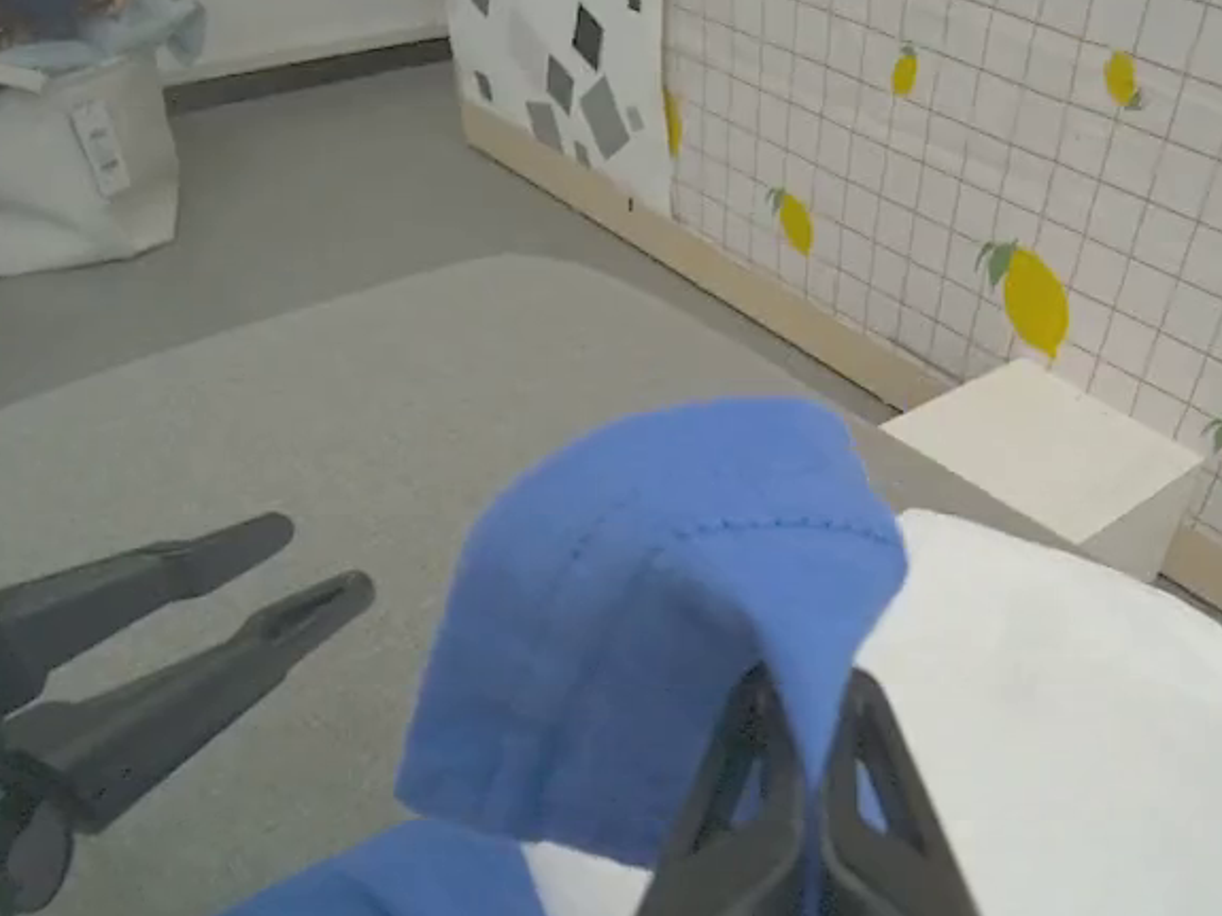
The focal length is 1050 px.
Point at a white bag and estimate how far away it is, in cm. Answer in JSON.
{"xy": [35, 171], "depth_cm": 128.6}
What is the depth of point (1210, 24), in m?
0.791
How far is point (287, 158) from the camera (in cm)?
166.7
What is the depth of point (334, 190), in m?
1.580
